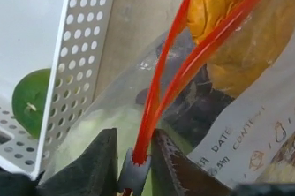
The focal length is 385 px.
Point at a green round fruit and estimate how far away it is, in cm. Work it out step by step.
Location: (33, 100)
Edges: (24, 128), (33, 71)
Apparent size = sqrt((33 - 24)^2 + (128 - 71)^2) = 58 px
Physical size ≈ 5.9 cm
Depth = focal length * physical size / apparent size = 385 * 5.9 / 58 = 39.2 cm
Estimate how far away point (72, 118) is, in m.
0.388
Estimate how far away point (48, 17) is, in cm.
43.6
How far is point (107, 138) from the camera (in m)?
0.129
